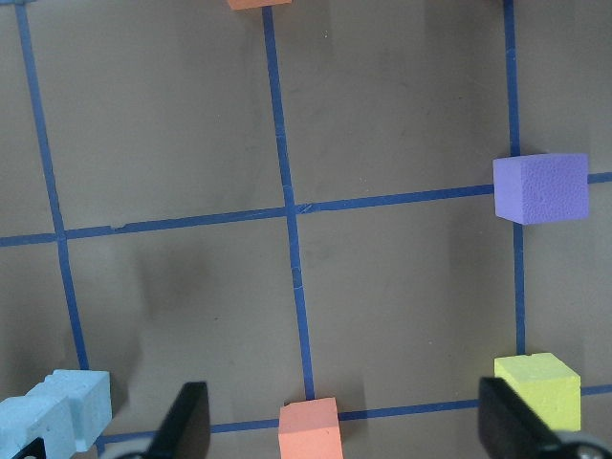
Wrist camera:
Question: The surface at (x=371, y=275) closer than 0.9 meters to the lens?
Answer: yes

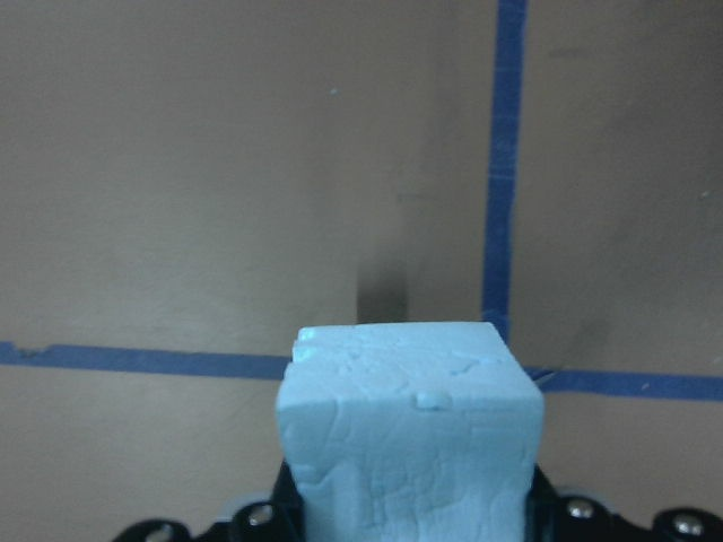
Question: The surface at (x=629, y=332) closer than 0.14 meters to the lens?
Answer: no

